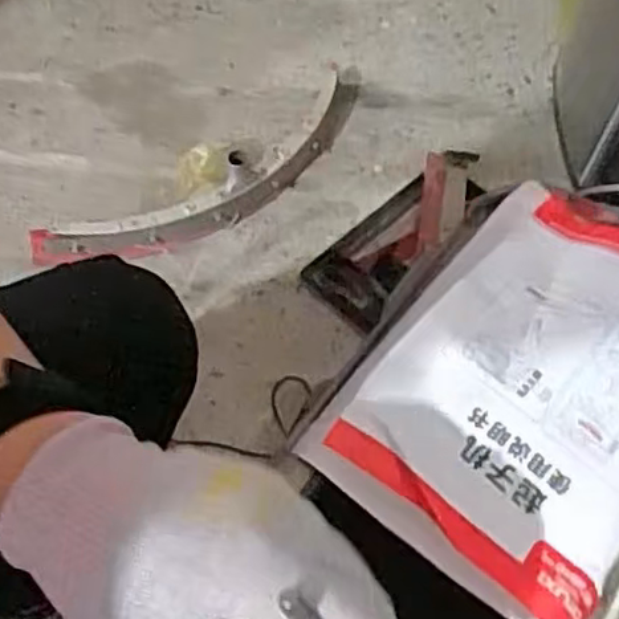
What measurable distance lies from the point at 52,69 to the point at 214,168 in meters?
0.35

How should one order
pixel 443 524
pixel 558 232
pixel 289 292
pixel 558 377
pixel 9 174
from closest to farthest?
pixel 443 524
pixel 558 377
pixel 558 232
pixel 289 292
pixel 9 174

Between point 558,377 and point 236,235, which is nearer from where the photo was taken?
point 558,377

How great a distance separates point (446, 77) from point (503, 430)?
1.08m

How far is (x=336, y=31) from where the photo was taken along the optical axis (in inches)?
57.04

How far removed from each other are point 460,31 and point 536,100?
19.6cm

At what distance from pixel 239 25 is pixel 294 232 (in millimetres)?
451

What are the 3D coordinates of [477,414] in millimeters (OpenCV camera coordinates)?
(73, 45, 381)

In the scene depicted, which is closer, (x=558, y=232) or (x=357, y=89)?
(x=558, y=232)

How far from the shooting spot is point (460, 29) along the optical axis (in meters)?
1.42

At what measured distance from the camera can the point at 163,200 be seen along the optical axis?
1.21 m

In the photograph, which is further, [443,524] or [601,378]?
[601,378]

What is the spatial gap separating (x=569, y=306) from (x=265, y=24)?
114.9 centimetres

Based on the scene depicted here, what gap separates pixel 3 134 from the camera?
1.29 metres

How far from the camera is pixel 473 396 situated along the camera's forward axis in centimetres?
38.4

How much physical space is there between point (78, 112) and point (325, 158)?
0.40 metres

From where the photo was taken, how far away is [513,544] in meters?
0.36

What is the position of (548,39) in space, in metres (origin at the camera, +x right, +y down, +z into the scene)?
(0.399, -0.456, 1.448)

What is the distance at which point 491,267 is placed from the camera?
44.0cm

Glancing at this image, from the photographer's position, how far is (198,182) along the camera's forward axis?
1.19 m

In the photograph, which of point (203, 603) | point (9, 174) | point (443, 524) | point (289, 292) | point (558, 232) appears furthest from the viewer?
point (9, 174)

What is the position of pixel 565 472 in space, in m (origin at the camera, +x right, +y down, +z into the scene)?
(0.108, 0.069, 0.376)

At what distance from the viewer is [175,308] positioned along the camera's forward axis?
1.792 feet
